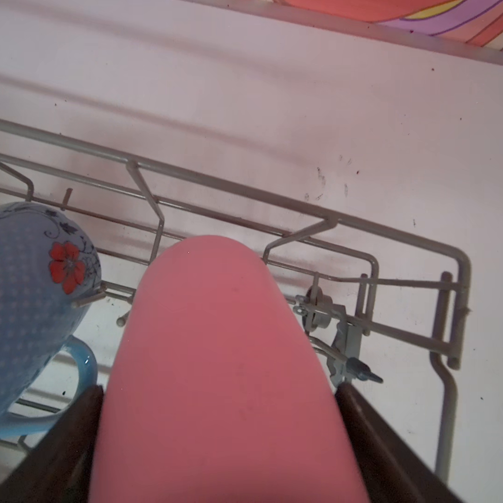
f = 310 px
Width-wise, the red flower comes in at 20 mm.
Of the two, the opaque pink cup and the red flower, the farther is the red flower.
